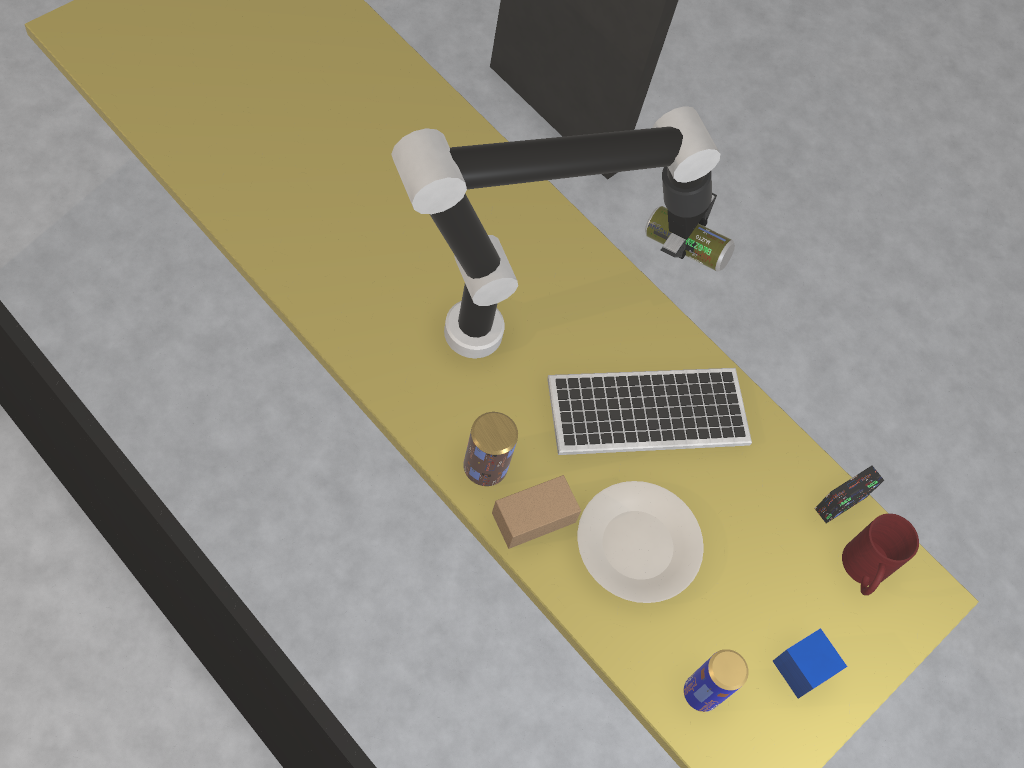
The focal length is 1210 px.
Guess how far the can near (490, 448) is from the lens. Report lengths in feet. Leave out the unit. 5
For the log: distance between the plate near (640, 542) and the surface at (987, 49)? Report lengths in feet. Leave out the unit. 7
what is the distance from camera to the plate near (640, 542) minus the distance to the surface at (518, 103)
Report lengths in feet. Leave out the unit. -4
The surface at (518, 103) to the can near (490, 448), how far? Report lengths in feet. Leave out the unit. 5
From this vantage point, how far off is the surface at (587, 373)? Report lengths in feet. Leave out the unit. 6
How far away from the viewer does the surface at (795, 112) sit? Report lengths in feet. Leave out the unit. 10
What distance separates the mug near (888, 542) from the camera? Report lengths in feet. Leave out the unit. 6
